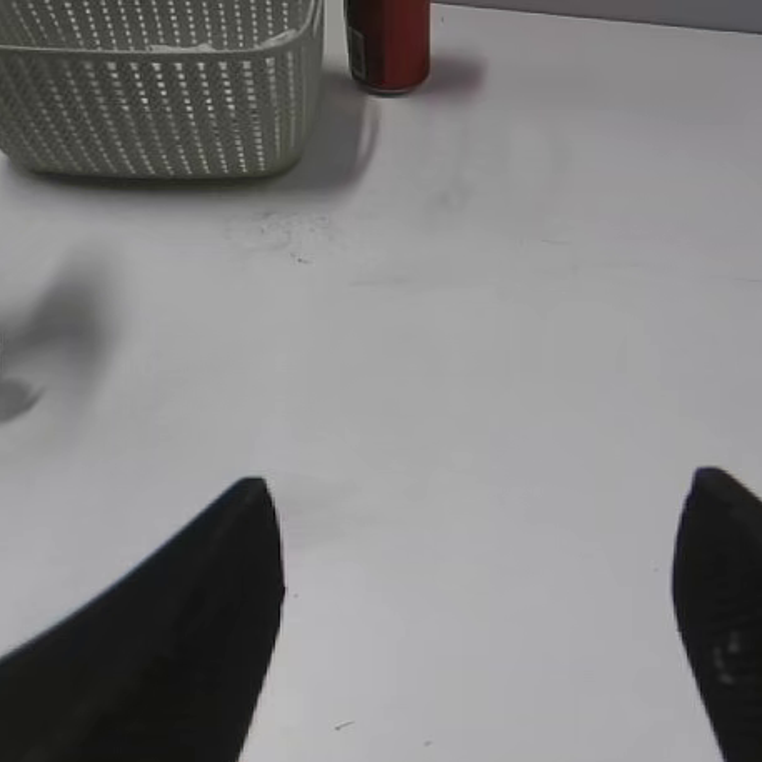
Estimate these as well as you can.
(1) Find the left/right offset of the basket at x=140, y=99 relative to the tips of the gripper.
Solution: 169 mm to the left
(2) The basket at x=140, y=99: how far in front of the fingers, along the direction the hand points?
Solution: 347 mm
